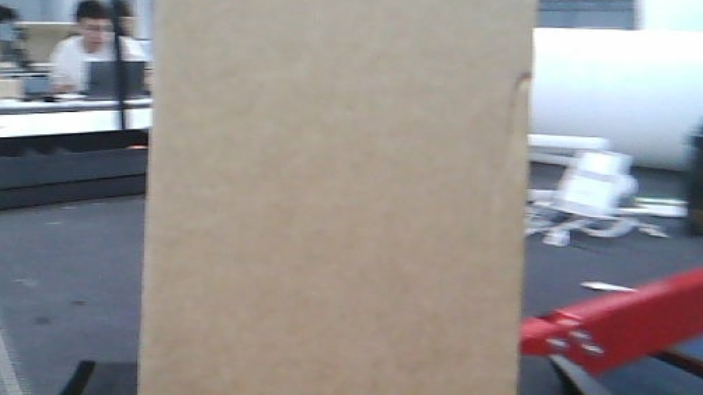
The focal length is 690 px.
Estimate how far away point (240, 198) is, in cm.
9.3
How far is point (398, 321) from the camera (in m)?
0.093
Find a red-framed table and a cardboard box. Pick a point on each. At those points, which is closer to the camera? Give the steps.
Red-framed table: at (649, 314), depth ~ 81.7 cm
Cardboard box: at (333, 224), depth ~ 9.3 cm
Depths: 9.3 < 81.7
Answer: cardboard box
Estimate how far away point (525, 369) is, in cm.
10.8
